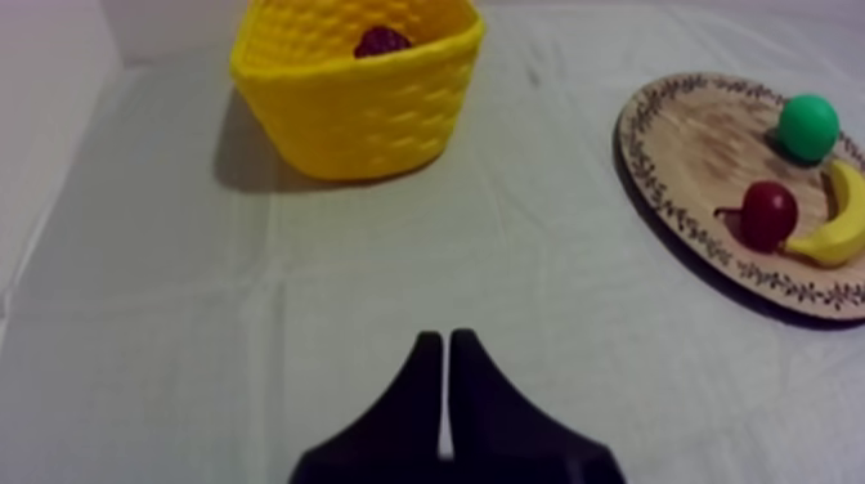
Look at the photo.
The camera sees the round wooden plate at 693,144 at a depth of 16.3 in.
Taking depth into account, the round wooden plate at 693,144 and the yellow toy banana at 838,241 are 6.6 in apart.
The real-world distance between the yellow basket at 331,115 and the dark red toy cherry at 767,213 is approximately 12.9 in.
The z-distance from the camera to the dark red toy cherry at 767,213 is 12.2 in.
